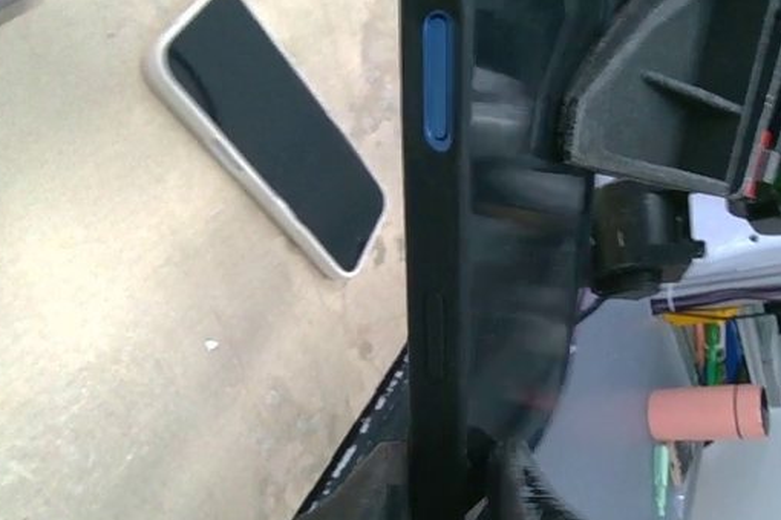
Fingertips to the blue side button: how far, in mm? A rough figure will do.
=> 87
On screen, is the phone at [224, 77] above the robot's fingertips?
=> yes
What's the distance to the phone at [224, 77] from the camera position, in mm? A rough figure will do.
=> 312
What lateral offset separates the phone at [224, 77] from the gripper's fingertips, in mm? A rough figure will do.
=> left 119
